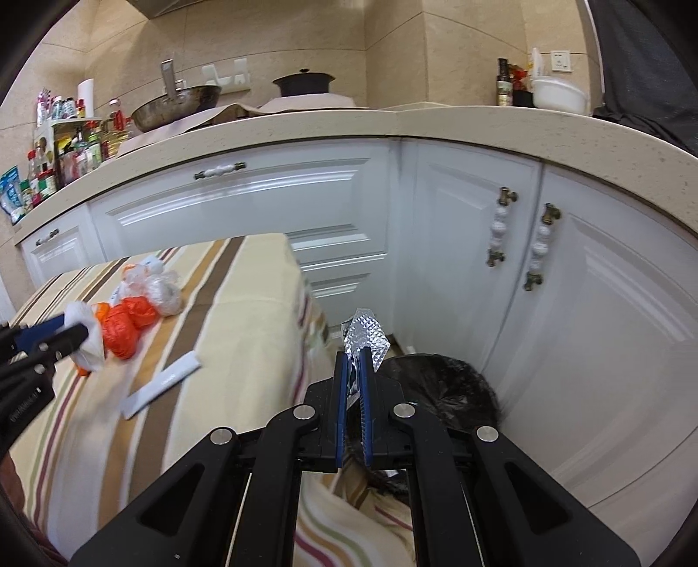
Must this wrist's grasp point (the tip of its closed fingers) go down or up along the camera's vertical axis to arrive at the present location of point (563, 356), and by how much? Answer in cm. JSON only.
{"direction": "down", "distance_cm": 4.7}

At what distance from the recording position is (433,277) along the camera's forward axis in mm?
578

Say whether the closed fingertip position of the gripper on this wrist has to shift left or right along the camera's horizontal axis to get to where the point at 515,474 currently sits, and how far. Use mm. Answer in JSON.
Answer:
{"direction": "right", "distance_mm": 43}

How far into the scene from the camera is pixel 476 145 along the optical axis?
343mm

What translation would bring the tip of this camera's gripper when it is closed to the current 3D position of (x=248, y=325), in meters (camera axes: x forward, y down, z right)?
(0.114, -0.005, -0.102)

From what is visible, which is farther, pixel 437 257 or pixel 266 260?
pixel 437 257

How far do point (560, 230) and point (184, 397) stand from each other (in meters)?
0.421

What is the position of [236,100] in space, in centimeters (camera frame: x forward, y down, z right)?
(79.3, -77.6, -46.9)

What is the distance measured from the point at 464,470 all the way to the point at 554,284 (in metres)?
0.314

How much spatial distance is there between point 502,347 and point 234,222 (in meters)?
0.606

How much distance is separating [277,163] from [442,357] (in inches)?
20.86

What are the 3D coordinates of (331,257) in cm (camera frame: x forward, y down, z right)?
(69.3, -9.2, -5.6)

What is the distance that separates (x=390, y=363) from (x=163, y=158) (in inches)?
25.19

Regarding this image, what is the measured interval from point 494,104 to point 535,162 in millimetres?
613

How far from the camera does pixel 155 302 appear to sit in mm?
228

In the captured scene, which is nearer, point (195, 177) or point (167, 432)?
point (167, 432)

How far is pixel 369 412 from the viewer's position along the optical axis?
0.081 m

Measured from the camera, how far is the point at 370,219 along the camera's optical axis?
665mm

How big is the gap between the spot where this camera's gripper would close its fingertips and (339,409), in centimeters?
4.5

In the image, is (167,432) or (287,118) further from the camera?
(287,118)

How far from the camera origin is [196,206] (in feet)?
1.670

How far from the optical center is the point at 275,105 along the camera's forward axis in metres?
0.565

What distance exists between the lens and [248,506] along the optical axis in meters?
0.042

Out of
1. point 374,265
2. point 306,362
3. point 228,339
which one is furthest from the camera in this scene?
point 374,265

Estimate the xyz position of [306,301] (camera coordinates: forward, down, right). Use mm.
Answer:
(337, 11, -58)

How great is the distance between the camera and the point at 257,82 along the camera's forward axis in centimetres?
77.7

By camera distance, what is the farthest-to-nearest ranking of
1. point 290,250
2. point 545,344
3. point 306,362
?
point 290,250 → point 545,344 → point 306,362
